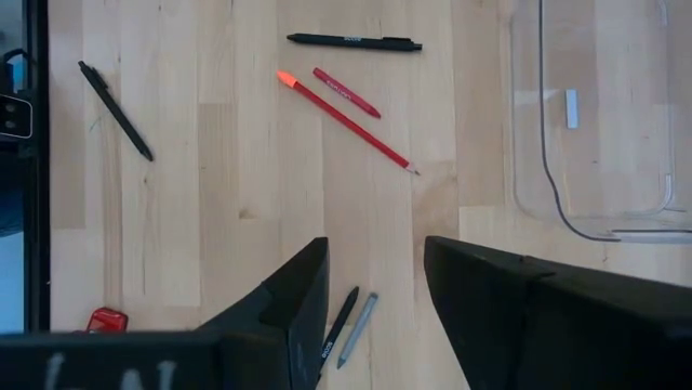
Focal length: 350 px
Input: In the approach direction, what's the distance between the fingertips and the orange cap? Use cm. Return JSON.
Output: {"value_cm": 30.3}
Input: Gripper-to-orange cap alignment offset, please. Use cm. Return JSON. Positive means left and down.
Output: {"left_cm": 7.1, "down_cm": -3.6}
